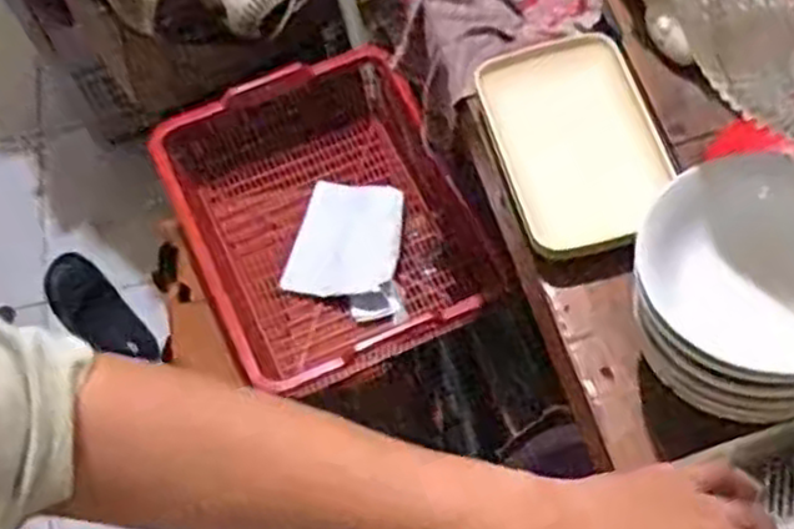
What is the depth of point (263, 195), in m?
1.02
